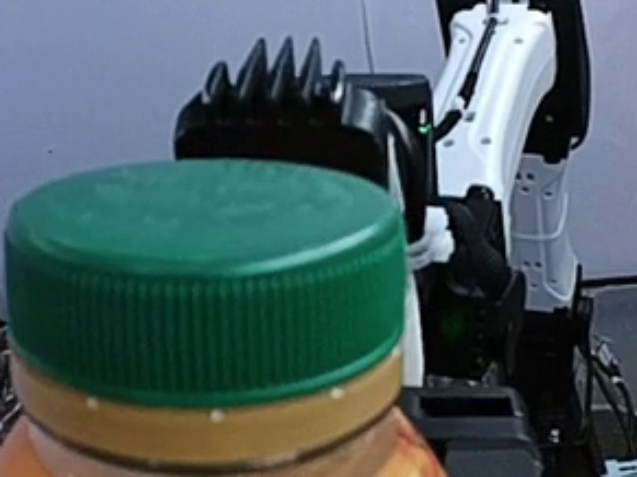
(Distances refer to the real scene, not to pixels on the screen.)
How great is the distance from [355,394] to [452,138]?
30.4cm

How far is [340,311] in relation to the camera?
0.207 feet

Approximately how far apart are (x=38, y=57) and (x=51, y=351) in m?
0.937

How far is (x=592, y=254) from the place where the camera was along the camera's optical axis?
36.78 inches

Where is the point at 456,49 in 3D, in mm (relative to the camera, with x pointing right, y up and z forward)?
(80, 107, 416)

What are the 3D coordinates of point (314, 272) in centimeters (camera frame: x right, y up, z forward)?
(0.0, -0.3, 6.1)

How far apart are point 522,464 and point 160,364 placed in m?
0.105

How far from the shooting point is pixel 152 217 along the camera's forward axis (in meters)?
0.066

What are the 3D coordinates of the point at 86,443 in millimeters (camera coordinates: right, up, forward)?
(-21, -19, 64)

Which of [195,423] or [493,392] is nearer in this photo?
[195,423]

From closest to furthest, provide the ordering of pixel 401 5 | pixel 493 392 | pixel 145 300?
pixel 145 300
pixel 493 392
pixel 401 5

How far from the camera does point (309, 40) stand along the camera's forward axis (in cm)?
85.6

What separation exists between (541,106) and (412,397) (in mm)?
365

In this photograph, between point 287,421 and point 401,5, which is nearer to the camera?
point 287,421

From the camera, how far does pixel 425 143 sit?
0.772 feet

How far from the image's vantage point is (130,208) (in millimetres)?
68

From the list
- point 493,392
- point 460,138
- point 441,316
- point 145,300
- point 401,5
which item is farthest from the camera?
point 401,5

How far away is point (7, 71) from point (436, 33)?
55.6cm

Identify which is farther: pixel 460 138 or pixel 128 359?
pixel 460 138

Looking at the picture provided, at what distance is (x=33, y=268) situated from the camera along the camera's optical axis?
62 millimetres

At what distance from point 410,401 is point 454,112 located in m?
0.236

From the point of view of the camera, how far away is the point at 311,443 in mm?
66

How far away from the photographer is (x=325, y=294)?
0.062 meters
